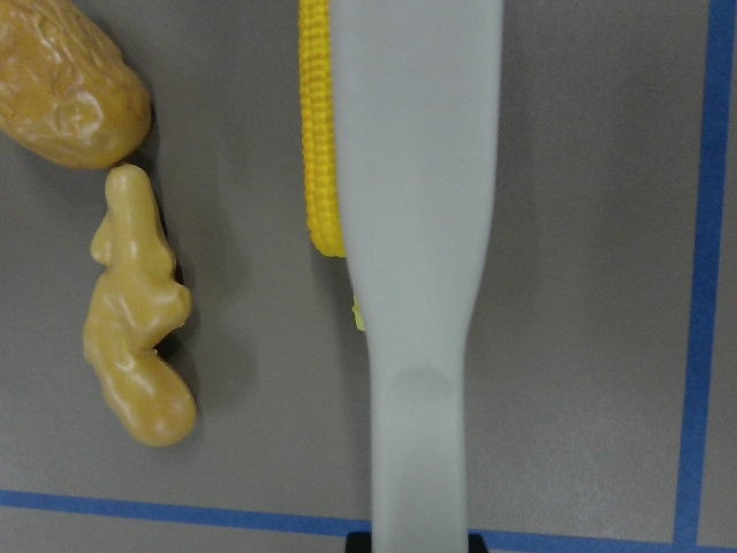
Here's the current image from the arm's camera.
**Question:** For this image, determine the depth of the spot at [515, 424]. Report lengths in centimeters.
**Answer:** 24.8

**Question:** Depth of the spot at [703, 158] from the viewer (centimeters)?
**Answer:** 21.8

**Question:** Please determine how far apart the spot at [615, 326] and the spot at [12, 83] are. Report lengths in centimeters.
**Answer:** 26.9

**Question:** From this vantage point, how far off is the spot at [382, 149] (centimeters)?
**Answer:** 11.5

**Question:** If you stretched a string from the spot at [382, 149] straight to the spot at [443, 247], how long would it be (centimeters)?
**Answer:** 2.5

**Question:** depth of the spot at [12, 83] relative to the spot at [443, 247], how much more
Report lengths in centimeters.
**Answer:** 9.2

